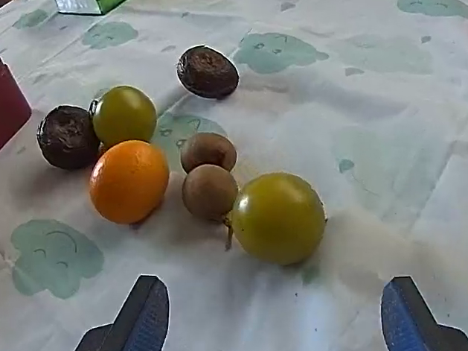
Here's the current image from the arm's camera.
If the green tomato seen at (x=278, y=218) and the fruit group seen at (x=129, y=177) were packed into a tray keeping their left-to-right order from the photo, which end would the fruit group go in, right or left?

left

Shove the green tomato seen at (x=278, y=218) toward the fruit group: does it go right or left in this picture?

left

